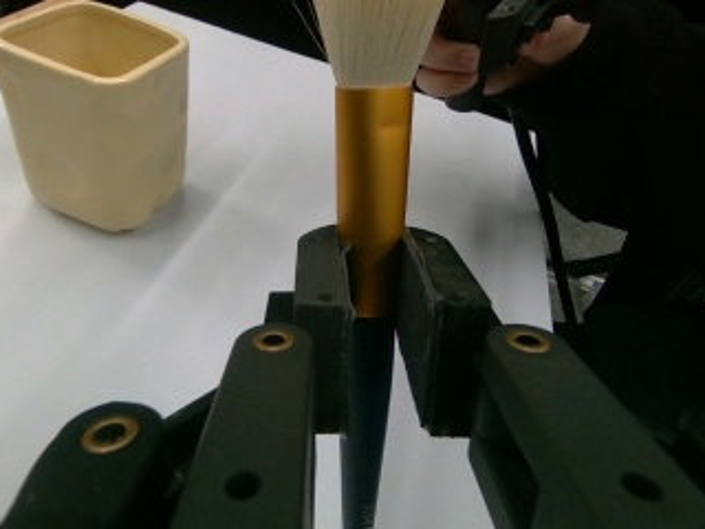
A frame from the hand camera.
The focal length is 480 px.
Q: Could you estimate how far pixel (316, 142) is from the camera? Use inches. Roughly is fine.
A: around 17 in
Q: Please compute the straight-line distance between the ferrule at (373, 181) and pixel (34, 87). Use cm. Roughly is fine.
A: around 24 cm
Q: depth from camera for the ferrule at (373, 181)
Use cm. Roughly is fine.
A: around 9 cm
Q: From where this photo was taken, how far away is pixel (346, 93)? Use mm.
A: around 84 mm
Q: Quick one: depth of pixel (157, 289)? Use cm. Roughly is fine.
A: around 29 cm
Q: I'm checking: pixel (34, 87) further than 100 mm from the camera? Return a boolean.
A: true
